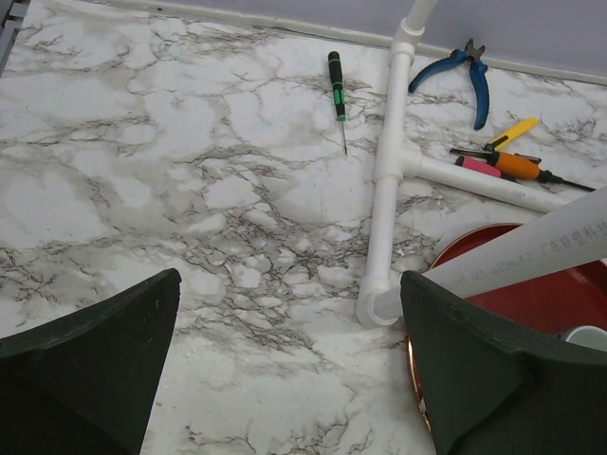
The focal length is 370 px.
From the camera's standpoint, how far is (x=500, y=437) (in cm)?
7.5

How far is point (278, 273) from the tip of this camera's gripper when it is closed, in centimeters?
24.4

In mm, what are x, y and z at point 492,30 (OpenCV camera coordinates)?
(270, -292, 534)

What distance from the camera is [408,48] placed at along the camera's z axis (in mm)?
496

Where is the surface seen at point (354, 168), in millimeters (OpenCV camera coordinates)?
(58, -77, 452)

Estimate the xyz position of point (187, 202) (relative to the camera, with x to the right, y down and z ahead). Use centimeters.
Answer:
(-12.9, -3.2, 40.0)

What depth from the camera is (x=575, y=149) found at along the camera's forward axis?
529mm

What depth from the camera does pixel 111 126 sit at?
0.416 m

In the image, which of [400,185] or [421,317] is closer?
[421,317]

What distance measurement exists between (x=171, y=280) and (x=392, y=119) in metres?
0.386

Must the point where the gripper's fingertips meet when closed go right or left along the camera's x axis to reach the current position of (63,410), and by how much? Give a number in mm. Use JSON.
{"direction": "left", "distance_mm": 45}

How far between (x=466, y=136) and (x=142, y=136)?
0.411 meters

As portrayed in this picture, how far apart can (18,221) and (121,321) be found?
35.2 centimetres

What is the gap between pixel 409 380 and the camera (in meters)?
0.375

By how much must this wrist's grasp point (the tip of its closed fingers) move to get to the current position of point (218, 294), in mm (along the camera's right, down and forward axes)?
(-82, 44, 223)

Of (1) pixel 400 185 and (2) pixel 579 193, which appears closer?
(1) pixel 400 185

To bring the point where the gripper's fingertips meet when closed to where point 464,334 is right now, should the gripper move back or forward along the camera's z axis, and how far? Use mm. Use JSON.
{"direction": "back", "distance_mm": 59}

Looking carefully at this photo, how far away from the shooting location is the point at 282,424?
342 mm

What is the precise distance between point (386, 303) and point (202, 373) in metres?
0.182

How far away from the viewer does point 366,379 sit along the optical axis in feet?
1.210

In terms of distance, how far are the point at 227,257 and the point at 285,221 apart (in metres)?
0.075

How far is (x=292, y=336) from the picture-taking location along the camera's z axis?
371 mm

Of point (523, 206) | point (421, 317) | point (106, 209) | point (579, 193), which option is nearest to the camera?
point (421, 317)

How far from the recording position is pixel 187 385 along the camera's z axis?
0.339 meters

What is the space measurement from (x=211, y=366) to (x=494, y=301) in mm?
315

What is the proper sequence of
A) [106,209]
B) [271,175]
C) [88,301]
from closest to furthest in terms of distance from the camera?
[88,301], [106,209], [271,175]

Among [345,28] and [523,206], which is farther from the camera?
[345,28]
